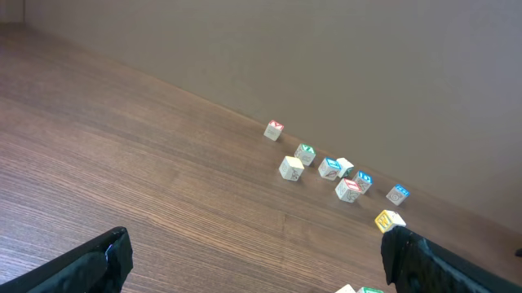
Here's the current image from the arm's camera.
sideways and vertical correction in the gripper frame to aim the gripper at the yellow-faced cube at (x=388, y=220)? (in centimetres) 21.6 to the right and 23.5 down
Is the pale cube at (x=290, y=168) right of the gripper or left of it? right
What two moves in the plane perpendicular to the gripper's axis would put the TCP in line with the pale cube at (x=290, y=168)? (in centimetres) 5.1 to the right and 16.2 down
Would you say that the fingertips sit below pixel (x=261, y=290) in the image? no
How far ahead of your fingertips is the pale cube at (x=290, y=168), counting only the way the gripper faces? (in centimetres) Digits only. 32.6
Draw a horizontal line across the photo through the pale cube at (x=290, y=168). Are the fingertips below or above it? below
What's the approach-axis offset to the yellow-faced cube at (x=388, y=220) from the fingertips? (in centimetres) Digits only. 27.6
